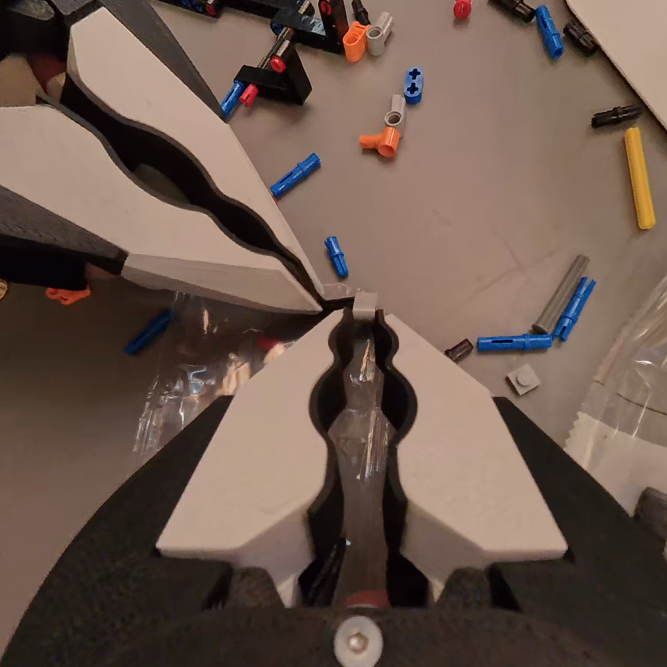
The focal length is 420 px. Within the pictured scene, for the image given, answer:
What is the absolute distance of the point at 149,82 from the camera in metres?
0.129

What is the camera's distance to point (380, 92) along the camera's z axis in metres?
0.186

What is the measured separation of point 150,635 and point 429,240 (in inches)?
5.70

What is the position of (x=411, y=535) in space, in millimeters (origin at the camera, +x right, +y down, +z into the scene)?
(14, 35, 69)

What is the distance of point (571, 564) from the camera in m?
0.058

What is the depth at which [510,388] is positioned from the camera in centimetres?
13.8

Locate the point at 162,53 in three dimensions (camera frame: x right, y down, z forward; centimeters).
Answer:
(-5.0, -8.2, 13.3)

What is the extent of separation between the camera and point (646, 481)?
0.120 m

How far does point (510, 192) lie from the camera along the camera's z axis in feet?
0.519

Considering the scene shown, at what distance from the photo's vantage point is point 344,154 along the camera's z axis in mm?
181

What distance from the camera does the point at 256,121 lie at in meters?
0.197

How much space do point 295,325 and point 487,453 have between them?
3.94 inches

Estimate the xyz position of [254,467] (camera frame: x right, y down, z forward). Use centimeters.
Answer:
(-1.4, 2.5, 7.7)

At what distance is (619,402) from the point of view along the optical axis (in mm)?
128
